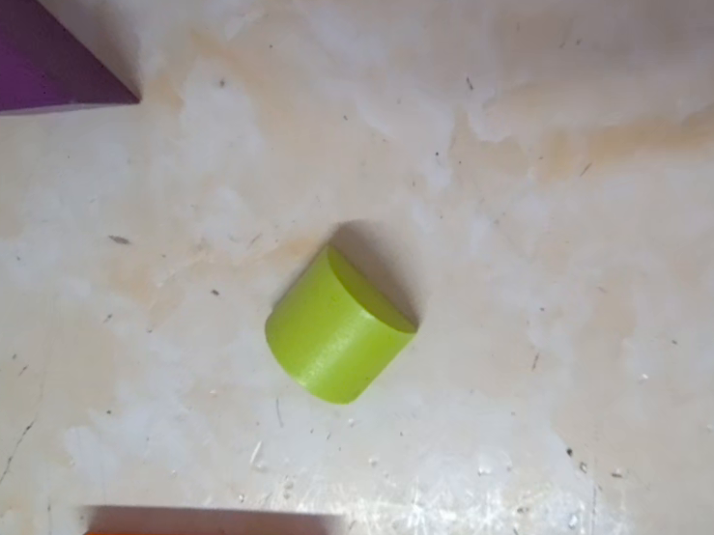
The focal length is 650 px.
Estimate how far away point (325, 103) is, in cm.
18.5
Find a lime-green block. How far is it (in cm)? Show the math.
Location: (337, 332)
Endpoints: (290, 290), (378, 373)
Span in pixels = √((378 − 290)² + (373 − 290)²) = 121 px
Real span ≈ 3.3 cm
Distance = focal length × real span ÷ span in pixels = 650 × 3.3 ÷ 121 = 17.7 cm
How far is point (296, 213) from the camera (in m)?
0.19
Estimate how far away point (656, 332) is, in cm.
17.9
